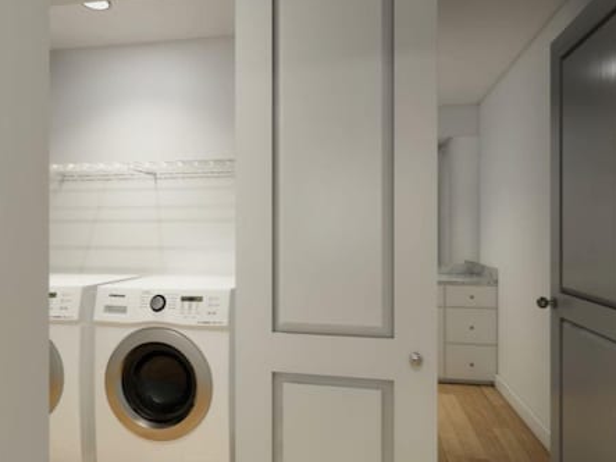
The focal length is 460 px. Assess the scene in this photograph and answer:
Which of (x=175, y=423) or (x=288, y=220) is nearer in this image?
(x=288, y=220)

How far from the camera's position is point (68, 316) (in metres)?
2.27

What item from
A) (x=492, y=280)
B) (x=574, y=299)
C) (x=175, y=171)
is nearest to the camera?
(x=574, y=299)

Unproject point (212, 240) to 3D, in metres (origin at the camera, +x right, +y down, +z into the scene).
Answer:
(-0.62, 0.06, 2.91)

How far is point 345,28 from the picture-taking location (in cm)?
156

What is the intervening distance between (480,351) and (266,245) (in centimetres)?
298

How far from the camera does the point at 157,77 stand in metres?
2.97

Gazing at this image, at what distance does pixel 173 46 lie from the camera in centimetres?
294

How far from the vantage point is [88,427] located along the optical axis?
7.85 feet

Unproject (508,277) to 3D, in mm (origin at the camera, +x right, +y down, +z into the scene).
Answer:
(1538, 357, 3595)

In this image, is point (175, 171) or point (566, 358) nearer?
point (566, 358)

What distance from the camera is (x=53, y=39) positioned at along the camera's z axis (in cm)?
294

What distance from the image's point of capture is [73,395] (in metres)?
2.32

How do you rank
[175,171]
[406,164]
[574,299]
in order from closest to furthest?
1. [406,164]
2. [574,299]
3. [175,171]

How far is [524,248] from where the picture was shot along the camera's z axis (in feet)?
10.4

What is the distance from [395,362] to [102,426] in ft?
5.45

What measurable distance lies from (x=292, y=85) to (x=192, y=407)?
1610 millimetres

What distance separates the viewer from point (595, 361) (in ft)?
5.87

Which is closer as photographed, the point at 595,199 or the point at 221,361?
the point at 595,199

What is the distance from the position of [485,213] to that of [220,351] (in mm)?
3024

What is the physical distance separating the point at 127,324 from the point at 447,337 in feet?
9.04

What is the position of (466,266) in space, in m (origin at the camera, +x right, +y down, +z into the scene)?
(1.56, 0.35, 4.57)

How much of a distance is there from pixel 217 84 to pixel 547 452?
2.96 m
